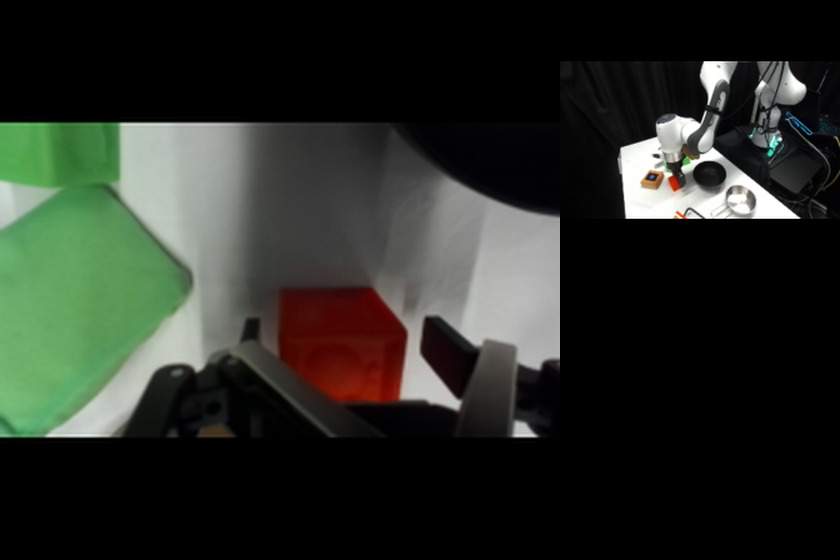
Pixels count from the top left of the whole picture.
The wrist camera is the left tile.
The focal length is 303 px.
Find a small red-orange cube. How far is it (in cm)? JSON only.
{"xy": [341, 346], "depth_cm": 13.5}
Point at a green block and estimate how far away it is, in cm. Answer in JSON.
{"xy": [76, 301], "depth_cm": 13.5}
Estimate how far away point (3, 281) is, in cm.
12.6
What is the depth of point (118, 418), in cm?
20.6
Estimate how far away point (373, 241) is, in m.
0.170
